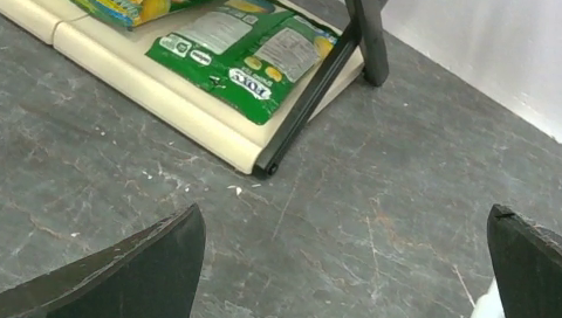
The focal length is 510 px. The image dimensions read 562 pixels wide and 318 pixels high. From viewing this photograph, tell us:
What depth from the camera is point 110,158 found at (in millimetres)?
435

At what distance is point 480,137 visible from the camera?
575mm

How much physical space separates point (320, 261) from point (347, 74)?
0.749 feet

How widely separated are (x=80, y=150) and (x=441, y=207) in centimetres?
32.7

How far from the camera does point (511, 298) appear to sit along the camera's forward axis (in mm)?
121

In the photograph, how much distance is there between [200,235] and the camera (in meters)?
0.15

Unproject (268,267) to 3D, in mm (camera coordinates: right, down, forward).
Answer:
(-8, 83, 394)

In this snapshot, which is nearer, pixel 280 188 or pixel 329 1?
pixel 280 188

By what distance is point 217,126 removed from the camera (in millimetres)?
448

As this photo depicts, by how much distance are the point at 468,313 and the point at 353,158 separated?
182 mm

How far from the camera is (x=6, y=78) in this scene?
1.543 ft

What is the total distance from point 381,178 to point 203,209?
17.6 cm

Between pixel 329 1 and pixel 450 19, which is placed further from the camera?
pixel 329 1

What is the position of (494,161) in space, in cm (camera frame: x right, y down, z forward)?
(24.3, 0.3, 54.9)

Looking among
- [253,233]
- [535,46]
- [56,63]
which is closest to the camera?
[253,233]

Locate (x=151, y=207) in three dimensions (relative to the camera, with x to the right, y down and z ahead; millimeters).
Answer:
(-99, 38, 411)

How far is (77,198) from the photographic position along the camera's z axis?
403 mm

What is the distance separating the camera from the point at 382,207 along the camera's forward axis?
0.46 meters

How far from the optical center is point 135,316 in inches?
4.15

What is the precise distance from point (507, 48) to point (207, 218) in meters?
0.45

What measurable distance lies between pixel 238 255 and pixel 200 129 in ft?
0.39

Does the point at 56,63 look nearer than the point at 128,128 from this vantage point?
No

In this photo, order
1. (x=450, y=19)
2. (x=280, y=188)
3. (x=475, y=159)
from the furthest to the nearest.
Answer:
(x=450, y=19) → (x=475, y=159) → (x=280, y=188)
